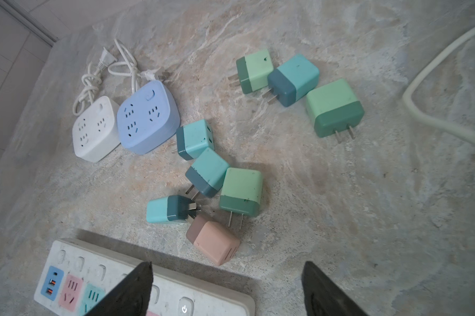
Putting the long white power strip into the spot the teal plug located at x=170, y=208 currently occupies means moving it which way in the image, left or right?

right

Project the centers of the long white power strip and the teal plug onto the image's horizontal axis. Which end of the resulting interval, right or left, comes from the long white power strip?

left

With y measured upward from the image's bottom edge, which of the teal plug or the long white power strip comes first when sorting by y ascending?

the long white power strip

